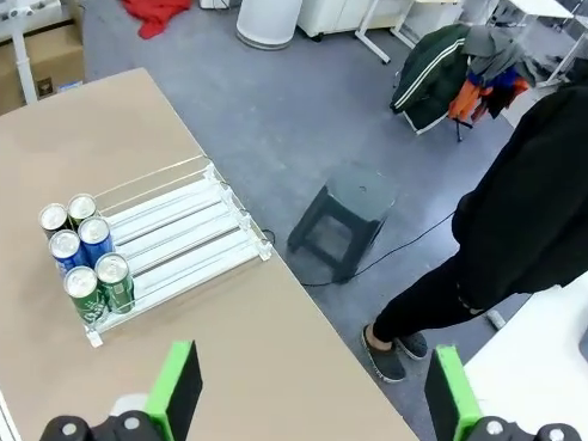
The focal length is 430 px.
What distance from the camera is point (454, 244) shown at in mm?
2180

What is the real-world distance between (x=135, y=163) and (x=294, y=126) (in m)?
1.57

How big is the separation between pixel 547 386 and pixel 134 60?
260.8cm

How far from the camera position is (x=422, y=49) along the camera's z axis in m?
2.22

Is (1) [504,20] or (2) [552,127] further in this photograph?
(1) [504,20]

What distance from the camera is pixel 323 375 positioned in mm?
734

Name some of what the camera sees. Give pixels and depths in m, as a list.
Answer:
- dispenser [182,228]: 0.837 m
- cans [79,253]: 0.632 m

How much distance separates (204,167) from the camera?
37.02 inches

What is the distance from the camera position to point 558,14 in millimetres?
2666

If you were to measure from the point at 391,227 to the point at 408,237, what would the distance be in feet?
0.33

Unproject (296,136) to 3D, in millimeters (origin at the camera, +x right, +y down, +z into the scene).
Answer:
(15, -462, 2339)

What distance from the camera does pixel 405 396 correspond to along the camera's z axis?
1.65m

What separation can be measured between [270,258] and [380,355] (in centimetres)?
102.5

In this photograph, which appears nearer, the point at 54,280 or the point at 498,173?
the point at 54,280

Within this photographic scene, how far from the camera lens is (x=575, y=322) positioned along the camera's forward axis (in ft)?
3.10

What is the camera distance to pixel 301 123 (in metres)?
2.41

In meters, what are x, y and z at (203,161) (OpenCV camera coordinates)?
(-0.204, -0.133, 0.951)

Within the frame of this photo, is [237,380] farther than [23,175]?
No
